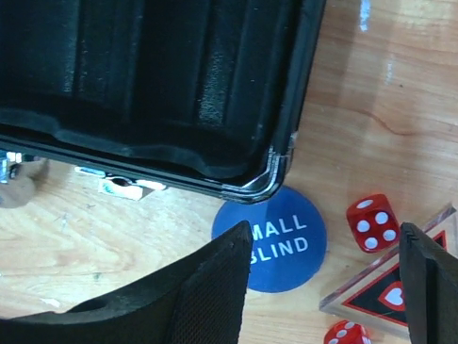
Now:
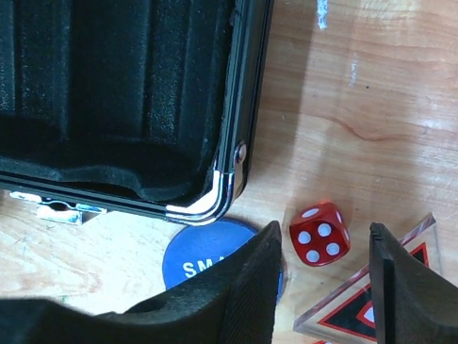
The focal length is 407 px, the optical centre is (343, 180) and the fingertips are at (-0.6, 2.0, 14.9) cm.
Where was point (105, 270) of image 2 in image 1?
[140, 248]
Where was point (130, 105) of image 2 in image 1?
[184, 92]
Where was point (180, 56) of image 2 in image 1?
[234, 48]
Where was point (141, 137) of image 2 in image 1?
[191, 122]
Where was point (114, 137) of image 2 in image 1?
[168, 120]
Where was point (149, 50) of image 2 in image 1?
[205, 42]
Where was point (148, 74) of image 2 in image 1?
[202, 64]
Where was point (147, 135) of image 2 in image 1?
[196, 120]
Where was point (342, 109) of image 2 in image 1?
[377, 105]
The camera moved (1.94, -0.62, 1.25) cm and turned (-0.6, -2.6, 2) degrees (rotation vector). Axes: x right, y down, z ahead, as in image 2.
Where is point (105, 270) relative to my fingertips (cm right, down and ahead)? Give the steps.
Match in image 1: (140, 248)
Lens distortion: small
Without the rotation = (140, 248) rotated by (0.6, 2.6, -2) degrees = (165, 249)
Shift in x = 165 − 105 = 60 px
Pixels from centre = 165 − 343 = -178 px
Depth = (focal length × move right − pixels from centre × move ahead) ÷ shift = (407 × 1.94 − (-178) × 1.25) ÷ 60 = (789.58 − (-222.5)) ÷ 60 = 1012.08 ÷ 60 = 16.9 cm
Right of the camera = (x − centre x) × depth ÷ focal length = (105 − 343) × 16.9 ÷ 407 = -9.9 cm
Down from the camera = (y − centre y) × depth ÷ focal length = (270 − 180) × 16.9 ÷ 407 = 3.7 cm
Offset = (right, down, depth) − fingertips = (-9.9, 3.7, 16.9) − (-0.6, 2.0, 14.9) = (-9.3, 1.7, 2.0) cm
Between the fingers? no
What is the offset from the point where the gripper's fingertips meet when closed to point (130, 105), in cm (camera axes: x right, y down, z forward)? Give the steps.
Match in image 1: (184, 92)
Lens distortion: small
Without the rotation = (184, 92) rotated by (0.6, 2.6, -2) degrees = (202, 94)
Shift in x = 202 − 130 = 72 px
Pixels from centre = 202 − 343 = -141 px
Depth = (focal length × move right − pixels from centre × move ahead) ÷ shift = (407 × 1.94 − (-141) × 1.25) ÷ 72 = (789.58 − (-176.25)) ÷ 72 = 965.83 ÷ 72 = 13.4 cm
Right of the camera = (x − centre x) × depth ÷ focal length = (130 − 343) × 13.4 ÷ 407 = -7.0 cm
Down from the camera = (y − centre y) × depth ÷ focal length = (105 − 180) × 13.4 ÷ 407 = -2.5 cm
Offset = (right, down, depth) − fingertips = (-7.0, -2.5, 13.4) − (-0.6, 2.0, 14.9) = (-6.4, -4.5, -1.5) cm
Between the fingers? no
